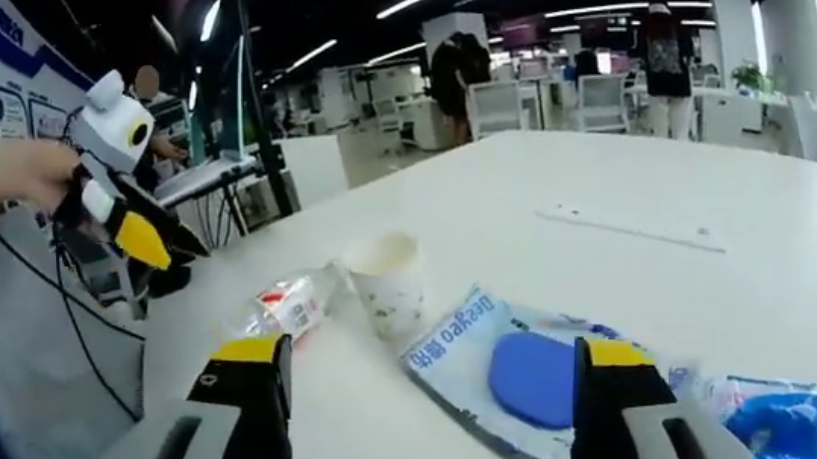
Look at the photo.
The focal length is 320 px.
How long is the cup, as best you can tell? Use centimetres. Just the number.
9.3
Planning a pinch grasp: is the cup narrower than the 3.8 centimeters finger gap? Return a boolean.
False
